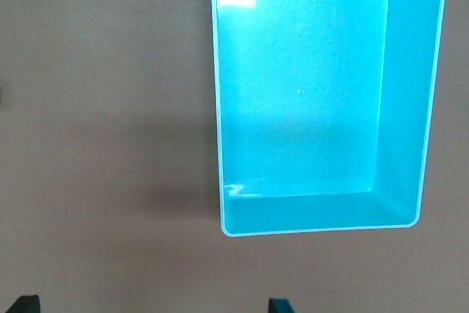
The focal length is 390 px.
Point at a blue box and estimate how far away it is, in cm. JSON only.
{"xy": [326, 28], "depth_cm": 49.8}
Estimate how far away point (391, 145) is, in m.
0.506
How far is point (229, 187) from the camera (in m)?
0.562
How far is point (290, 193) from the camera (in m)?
0.562
